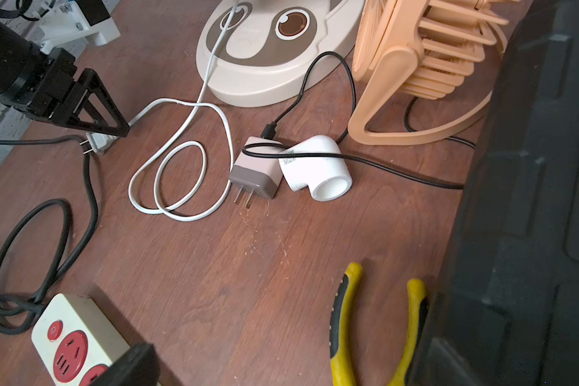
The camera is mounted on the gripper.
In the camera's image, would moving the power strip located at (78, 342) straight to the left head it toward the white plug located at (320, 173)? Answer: no
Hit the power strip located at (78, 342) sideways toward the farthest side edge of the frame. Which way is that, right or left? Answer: right
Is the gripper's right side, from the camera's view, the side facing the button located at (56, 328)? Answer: no
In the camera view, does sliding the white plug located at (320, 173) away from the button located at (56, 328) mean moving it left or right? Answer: right
